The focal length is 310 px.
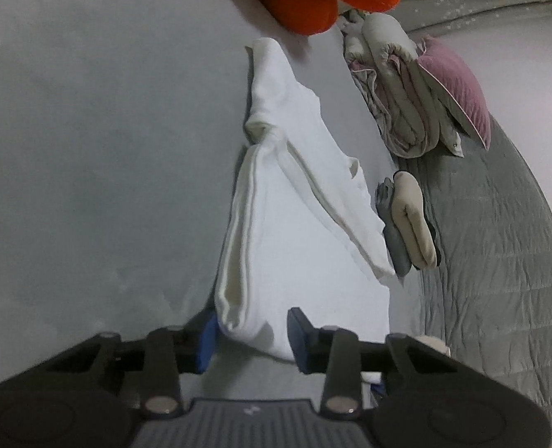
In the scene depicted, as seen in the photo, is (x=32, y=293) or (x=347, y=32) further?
(x=347, y=32)

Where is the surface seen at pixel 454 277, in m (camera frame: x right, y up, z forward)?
(0.605, -0.169, 0.900)

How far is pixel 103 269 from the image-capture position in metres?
0.101

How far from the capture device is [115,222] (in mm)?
111

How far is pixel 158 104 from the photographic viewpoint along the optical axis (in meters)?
0.146

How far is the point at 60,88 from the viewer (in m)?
0.095

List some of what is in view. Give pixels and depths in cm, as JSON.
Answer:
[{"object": "grey quilted blanket", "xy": [502, 261], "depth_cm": 86.1}, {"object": "pink pillow", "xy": [456, 83], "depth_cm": 84.2}, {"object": "grey bed sheet", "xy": [68, 157], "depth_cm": 9.6}, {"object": "white garment", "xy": [295, 215], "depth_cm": 23.4}, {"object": "rolled quilt", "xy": [395, 88], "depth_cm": 97.0}]

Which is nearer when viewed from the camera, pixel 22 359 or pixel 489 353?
pixel 22 359

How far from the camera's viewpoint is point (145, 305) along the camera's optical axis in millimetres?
114

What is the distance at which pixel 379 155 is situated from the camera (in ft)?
2.833

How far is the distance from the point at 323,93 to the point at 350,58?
63.2 centimetres

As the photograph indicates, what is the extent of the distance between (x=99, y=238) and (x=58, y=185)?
0.026 m

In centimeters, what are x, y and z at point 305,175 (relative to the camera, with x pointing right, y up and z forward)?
(2.5, 4.2, 26.0)

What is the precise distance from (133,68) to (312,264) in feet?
0.598

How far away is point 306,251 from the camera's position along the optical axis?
0.233 m

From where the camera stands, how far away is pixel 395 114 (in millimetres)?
1057

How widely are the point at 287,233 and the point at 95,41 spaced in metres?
0.171
